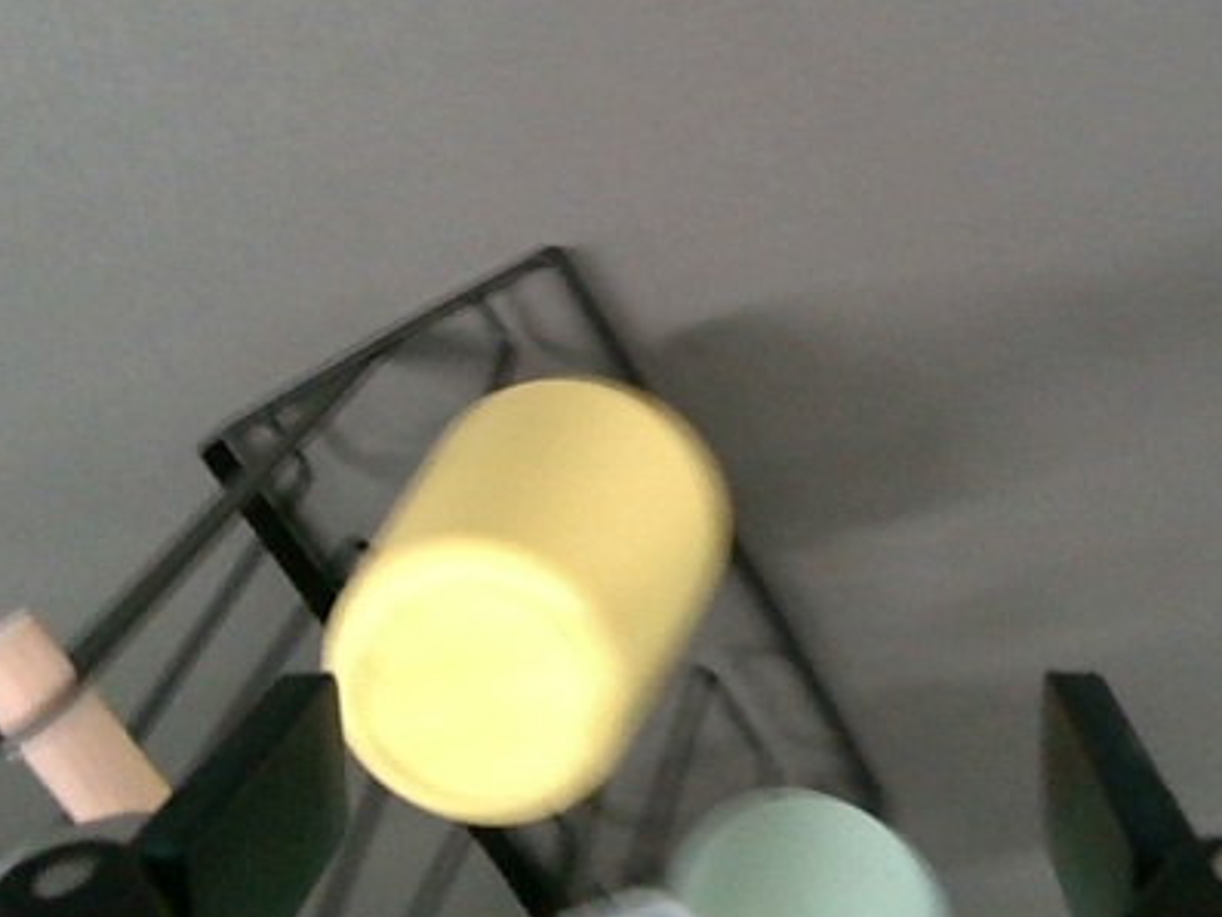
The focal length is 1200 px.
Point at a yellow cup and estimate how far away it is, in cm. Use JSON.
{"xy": [530, 592], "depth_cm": 21.8}
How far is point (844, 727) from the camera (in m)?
0.401
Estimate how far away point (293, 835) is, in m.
0.136
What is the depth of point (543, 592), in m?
0.219
